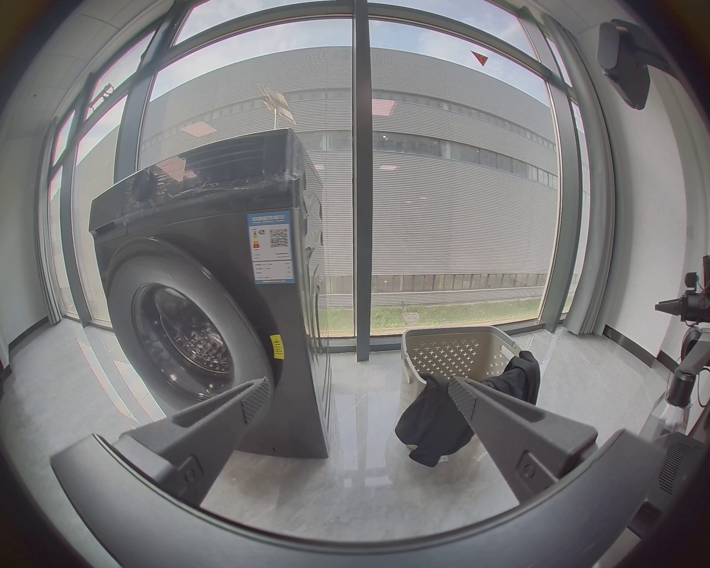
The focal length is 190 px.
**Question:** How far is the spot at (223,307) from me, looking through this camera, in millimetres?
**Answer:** 255

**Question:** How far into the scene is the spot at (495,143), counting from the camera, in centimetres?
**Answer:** 77.6

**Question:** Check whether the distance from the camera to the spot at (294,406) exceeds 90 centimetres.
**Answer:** no

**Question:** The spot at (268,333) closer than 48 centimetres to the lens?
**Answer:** yes

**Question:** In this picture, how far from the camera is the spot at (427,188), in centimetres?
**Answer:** 86.0

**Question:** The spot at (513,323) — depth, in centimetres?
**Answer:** 114.4

